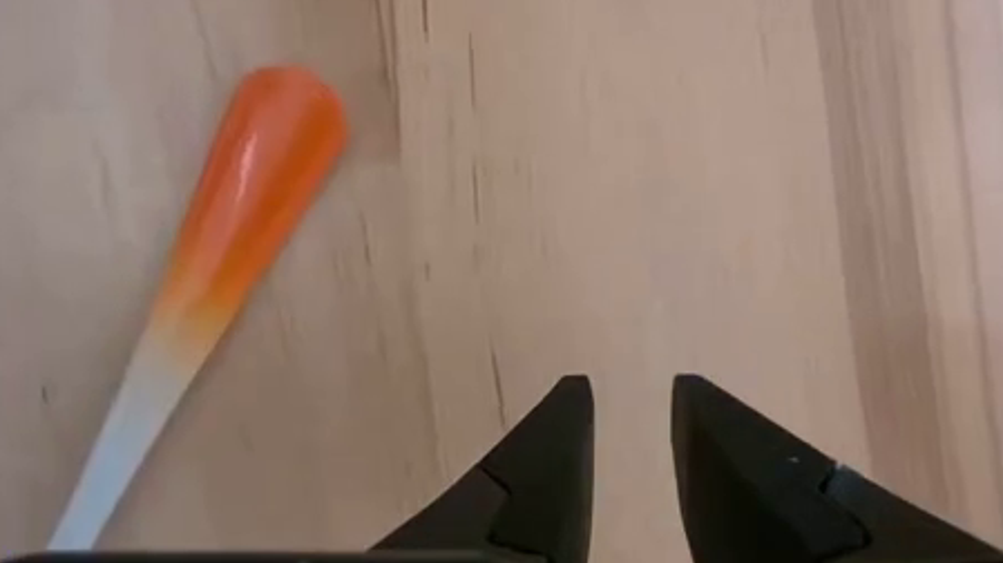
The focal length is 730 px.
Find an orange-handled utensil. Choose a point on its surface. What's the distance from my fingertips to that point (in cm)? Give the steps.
Where the fingertips would meet: pixel (644, 400), depth ≈ 10.9 cm
Orange-handled utensil: pixel (249, 161), depth ≈ 12.8 cm
Ahead = object depth - fingertip depth = 12.8 - 10.9 = 1.9 cm
Right of the fingertips ≈ -6.8 cm
Down from the fingertips ≈ -3.9 cm
Straight-line distance = √(ahead² + right² + down²) = √(1.9² + (-6.8)² + (-3.9)²) = 8.1 cm
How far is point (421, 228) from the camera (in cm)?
14.3
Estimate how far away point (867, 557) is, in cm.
5.8
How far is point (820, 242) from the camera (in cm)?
18.5
